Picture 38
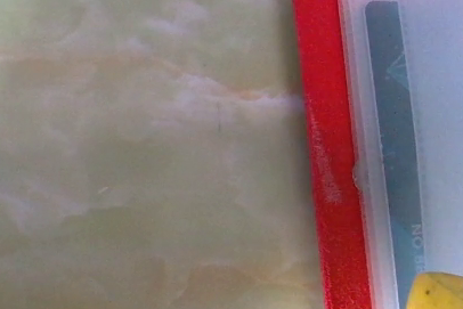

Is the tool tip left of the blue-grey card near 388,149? Yep
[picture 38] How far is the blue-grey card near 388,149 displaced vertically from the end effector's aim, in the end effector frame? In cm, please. Up by 1.6 cm
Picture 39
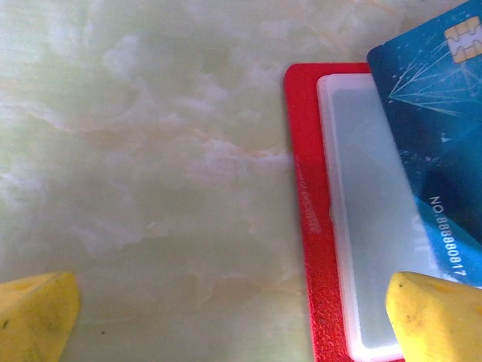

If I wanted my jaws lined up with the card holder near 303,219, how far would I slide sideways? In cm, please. Right by 2.4 cm
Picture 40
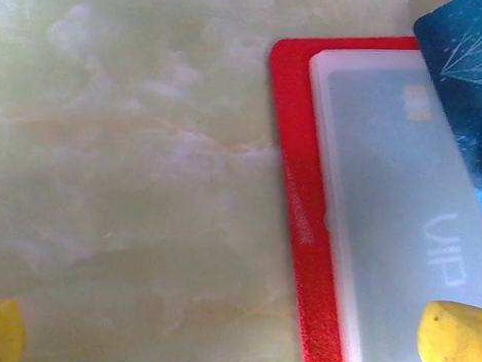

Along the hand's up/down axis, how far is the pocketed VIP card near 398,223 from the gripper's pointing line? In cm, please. Up by 0.6 cm
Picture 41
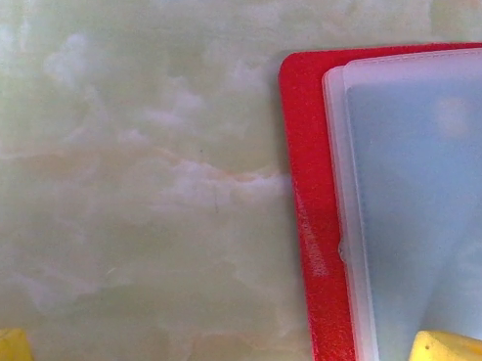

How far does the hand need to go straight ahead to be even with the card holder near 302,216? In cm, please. 1.8 cm
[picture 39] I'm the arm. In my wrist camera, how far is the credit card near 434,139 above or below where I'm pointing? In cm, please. Up by 3.2 cm
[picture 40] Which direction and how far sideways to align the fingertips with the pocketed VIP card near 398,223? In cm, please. Right by 5.0 cm
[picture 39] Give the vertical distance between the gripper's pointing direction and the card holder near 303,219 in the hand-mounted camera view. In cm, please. Up by 0.7 cm
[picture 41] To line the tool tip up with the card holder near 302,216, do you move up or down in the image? Up
